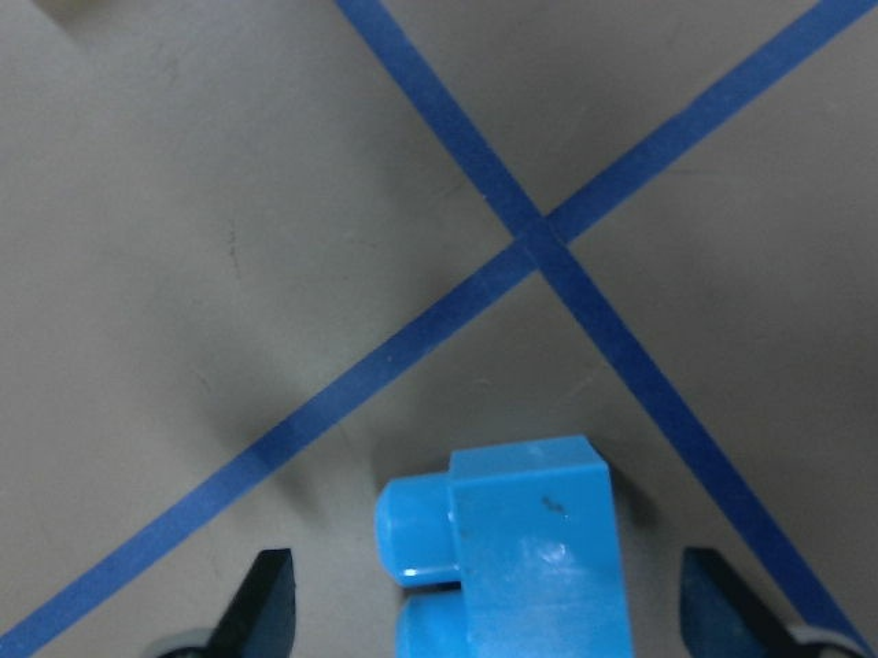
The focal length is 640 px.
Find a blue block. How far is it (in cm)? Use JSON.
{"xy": [516, 527], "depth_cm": 13.9}
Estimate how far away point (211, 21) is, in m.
0.166
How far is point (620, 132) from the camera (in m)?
0.170
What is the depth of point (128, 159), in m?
0.176
